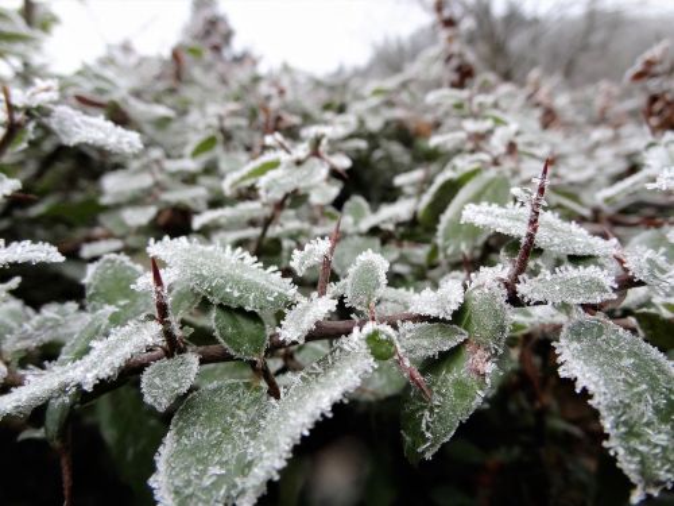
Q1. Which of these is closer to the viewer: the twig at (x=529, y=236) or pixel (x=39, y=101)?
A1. The twig at (x=529, y=236).

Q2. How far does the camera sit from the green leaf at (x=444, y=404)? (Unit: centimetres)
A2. 8 cm.

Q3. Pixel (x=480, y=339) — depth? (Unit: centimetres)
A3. 8 cm.

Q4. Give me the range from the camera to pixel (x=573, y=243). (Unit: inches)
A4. 3 in.

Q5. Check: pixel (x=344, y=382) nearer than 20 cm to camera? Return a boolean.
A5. True

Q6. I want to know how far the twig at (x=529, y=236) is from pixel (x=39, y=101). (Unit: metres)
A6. 0.09 m.

